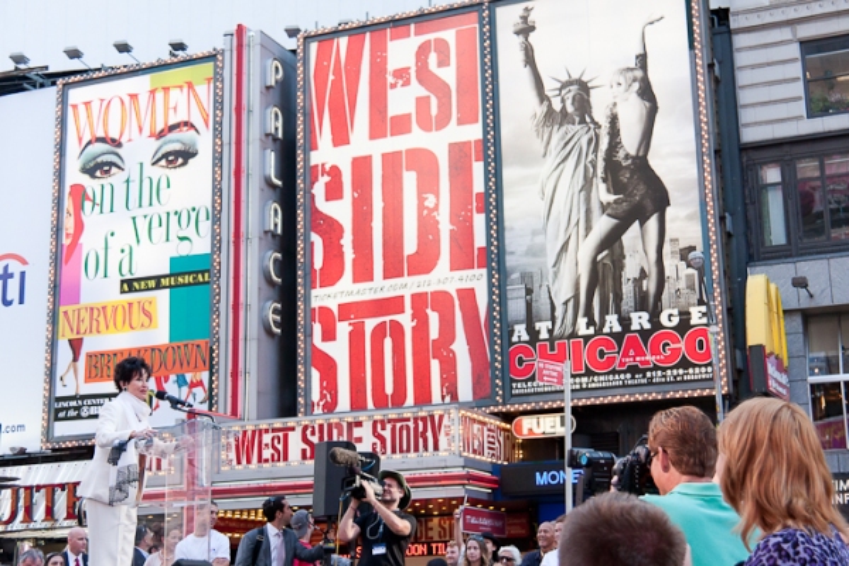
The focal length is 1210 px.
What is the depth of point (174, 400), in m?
9.738
